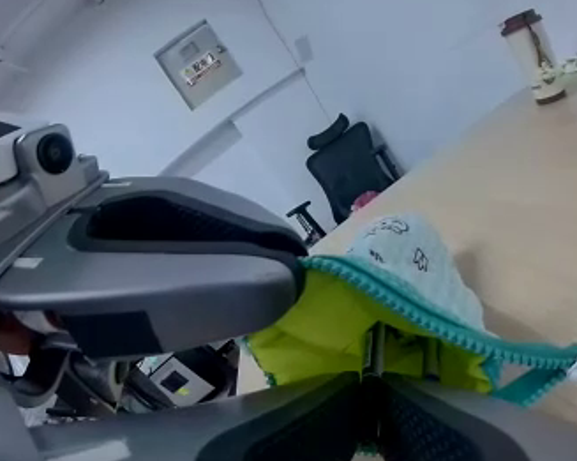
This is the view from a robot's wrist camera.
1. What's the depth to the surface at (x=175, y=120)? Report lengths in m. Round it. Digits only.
2.02
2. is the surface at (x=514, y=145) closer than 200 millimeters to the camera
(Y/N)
N
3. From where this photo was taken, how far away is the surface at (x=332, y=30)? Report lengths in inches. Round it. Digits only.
54
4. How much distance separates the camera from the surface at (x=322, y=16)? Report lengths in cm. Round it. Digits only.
136
